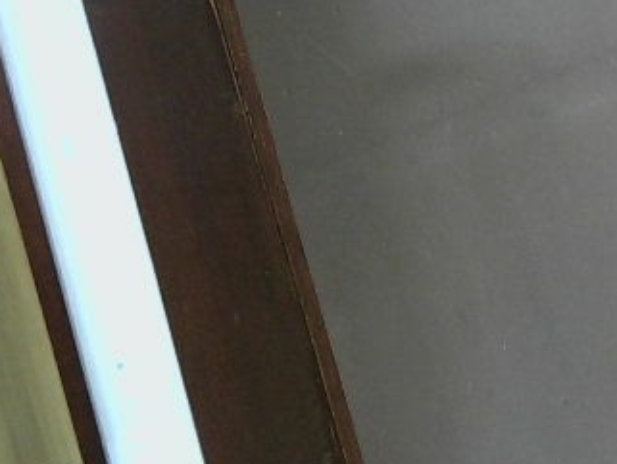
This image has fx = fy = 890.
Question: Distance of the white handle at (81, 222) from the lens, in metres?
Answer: 0.109

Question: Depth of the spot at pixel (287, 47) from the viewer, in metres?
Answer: 0.279

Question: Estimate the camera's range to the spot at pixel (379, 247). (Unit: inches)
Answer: 11.0

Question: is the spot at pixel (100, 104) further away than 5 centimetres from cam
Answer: Yep

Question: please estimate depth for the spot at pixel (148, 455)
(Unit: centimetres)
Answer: 11.3

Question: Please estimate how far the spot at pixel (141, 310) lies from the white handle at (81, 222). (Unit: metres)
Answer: 0.014

